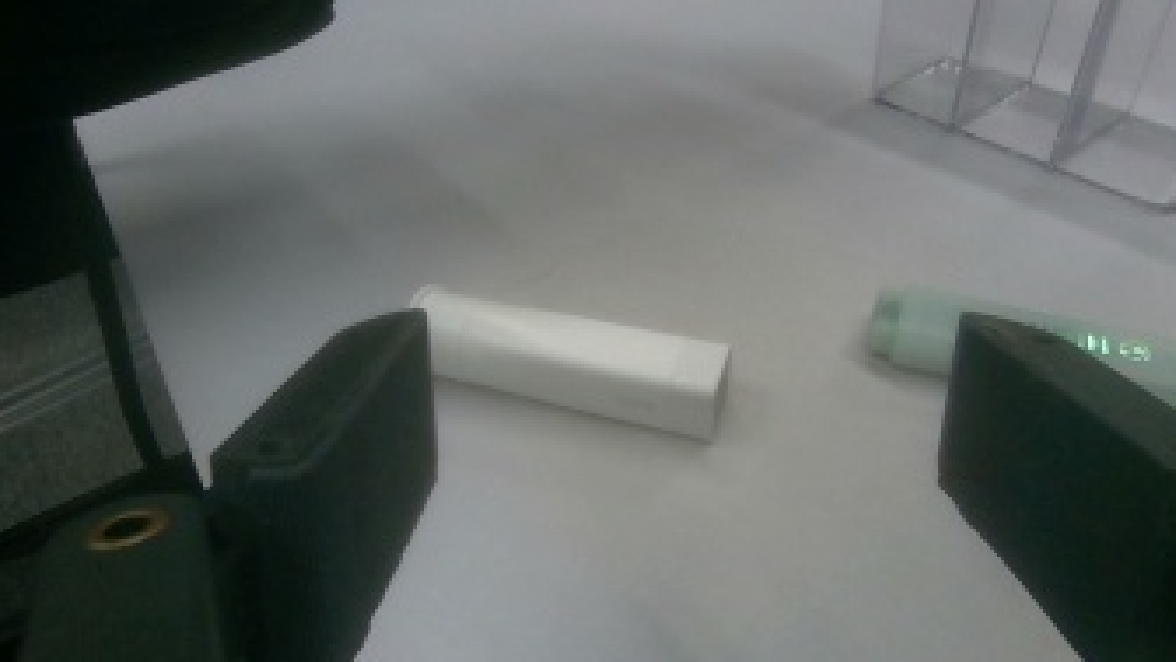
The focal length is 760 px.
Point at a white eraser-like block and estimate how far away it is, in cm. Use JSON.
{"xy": [568, 362], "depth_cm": 20.1}
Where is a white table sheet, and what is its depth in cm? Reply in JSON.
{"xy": [631, 148], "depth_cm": 31.9}
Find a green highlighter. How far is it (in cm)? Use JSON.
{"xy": [1174, 376], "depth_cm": 18.7}
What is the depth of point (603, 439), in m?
0.205
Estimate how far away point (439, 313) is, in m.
0.212
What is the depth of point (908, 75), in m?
0.311
